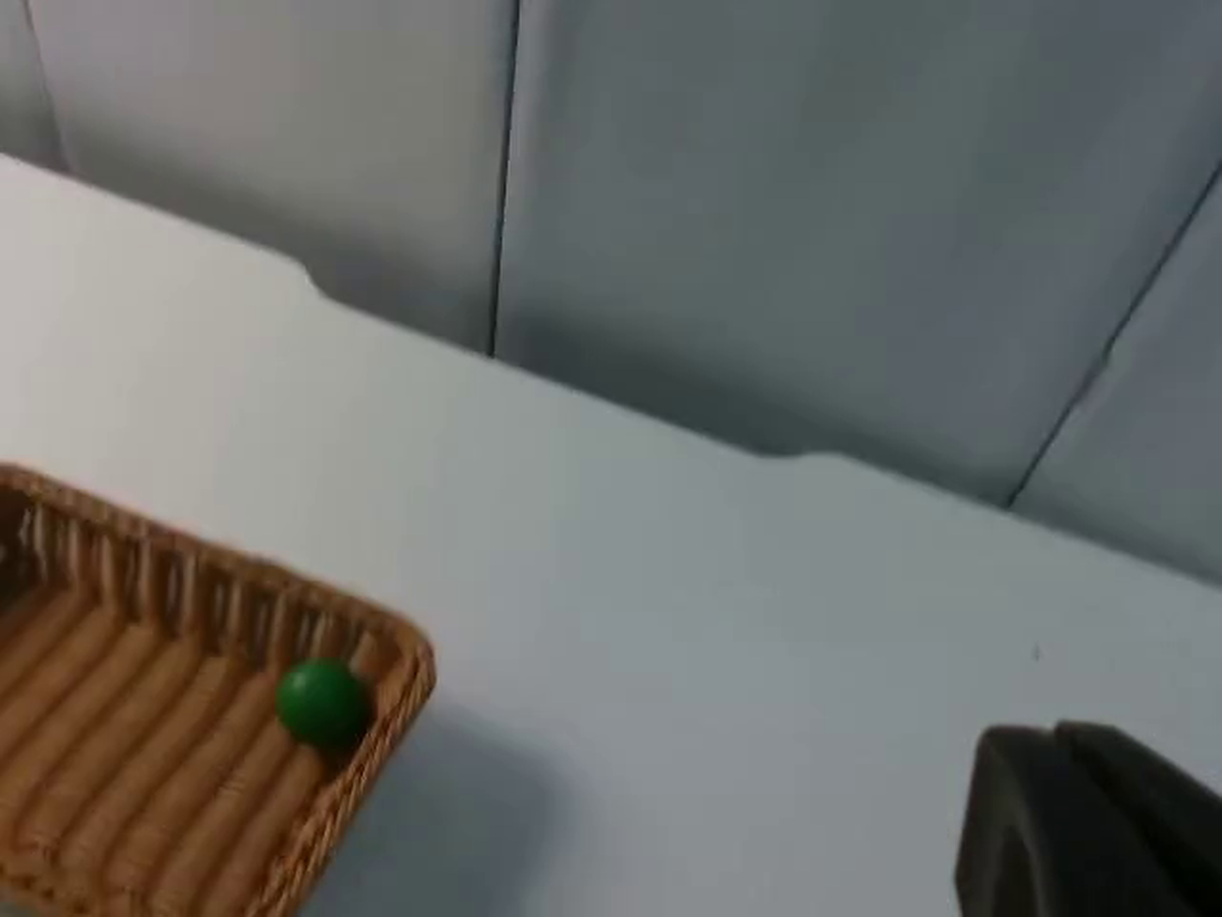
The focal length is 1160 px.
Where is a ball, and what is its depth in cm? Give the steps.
Pixel: (321, 702)
Opposite edges: (298, 742), (350, 669)
Span in the image = √((350 − 298)² + (742 − 669)²) = 90 px
Real span ≈ 4.3 cm
Depth = focal length × real span / span in the image = 1160 × 4.3 / 90 = 55.4 cm
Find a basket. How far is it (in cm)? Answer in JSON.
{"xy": [212, 558], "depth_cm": 59.3}
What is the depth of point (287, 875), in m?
0.495
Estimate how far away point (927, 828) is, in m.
0.634
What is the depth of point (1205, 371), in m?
0.710
